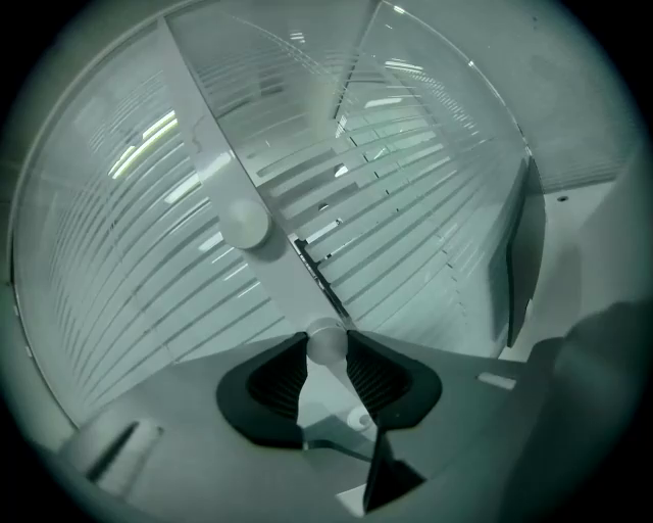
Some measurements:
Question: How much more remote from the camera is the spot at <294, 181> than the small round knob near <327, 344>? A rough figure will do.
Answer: 3 centimeters.

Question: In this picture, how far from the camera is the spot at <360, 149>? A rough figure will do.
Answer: 14 centimeters.

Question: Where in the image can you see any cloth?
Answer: Can't see any cloth.

